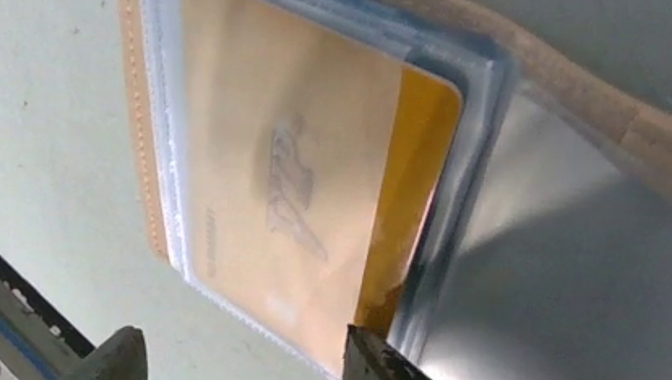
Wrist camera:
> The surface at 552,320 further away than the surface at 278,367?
no
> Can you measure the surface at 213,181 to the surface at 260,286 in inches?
1.1
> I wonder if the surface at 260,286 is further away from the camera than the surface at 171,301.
no
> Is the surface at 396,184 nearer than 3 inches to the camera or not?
no
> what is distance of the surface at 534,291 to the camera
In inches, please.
4.7
